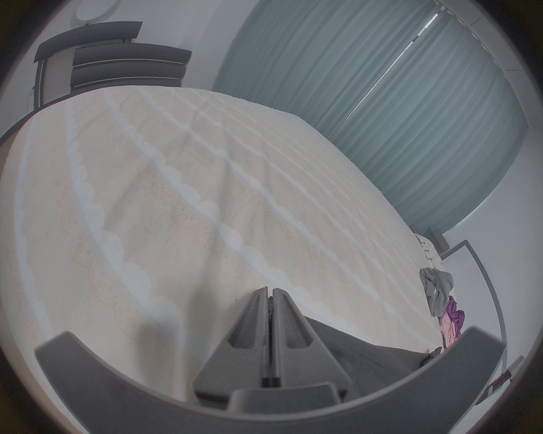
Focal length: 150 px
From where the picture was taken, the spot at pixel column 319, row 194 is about 267 millimeters away.
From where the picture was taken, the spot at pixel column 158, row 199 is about 104 millimeters away.
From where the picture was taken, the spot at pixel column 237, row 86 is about 1470 millimeters away.
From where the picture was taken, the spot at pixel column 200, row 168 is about 149 millimeters away.
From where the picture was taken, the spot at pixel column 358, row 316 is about 141 millimeters away.
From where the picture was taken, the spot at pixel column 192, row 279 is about 88 millimeters away.
